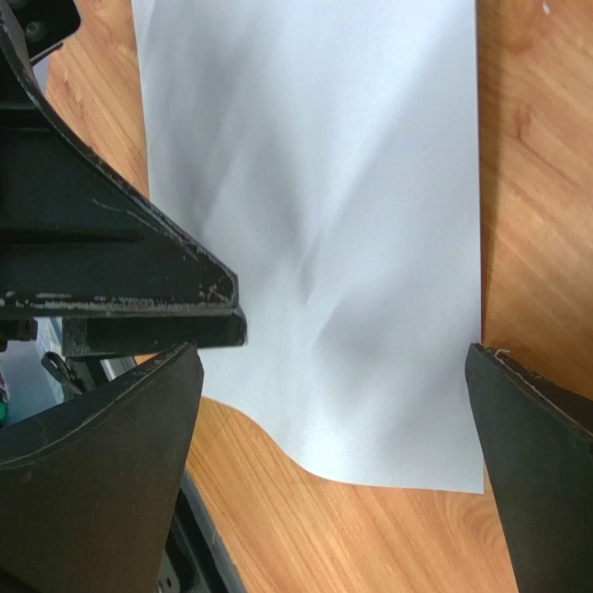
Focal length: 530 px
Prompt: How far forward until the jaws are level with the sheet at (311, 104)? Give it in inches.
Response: About 3.6 inches.

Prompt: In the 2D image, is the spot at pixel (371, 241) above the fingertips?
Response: Yes.

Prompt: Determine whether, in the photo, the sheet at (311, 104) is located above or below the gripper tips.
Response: Above.

